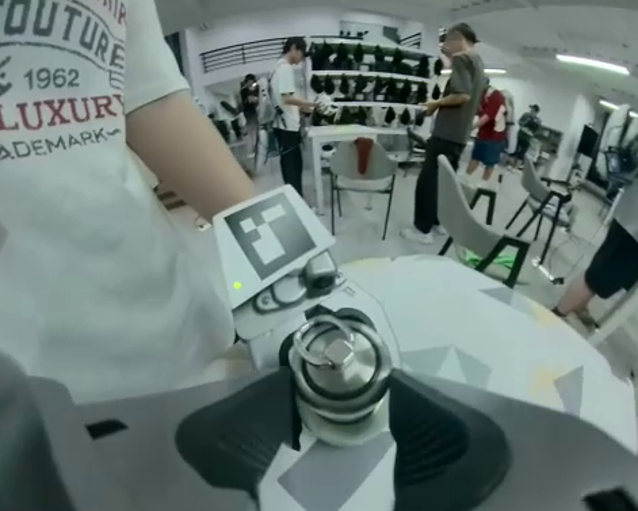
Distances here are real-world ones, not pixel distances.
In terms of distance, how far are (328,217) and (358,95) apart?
1.941 meters

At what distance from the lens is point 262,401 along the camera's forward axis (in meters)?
0.082

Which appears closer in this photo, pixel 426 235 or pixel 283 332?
pixel 283 332

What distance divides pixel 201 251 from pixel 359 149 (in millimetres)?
1625

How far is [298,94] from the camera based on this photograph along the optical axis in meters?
2.242

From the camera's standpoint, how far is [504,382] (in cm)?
15.6

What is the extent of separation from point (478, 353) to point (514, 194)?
3532 mm

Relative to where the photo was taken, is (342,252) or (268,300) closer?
(268,300)

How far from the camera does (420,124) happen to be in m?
2.617

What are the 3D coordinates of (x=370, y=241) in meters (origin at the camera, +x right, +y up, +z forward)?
(0.419, 0.114, 1.621)

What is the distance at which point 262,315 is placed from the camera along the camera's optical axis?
157 millimetres

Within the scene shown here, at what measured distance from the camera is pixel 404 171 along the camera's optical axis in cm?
281.8

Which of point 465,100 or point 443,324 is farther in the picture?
point 465,100

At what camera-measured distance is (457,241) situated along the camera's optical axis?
69.0cm

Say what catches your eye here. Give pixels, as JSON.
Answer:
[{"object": "lid", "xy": [339, 377]}]

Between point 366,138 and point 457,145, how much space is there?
23.18 inches

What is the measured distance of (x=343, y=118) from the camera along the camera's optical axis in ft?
8.343

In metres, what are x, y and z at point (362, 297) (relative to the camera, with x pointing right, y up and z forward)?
(0.041, -0.040, 0.185)
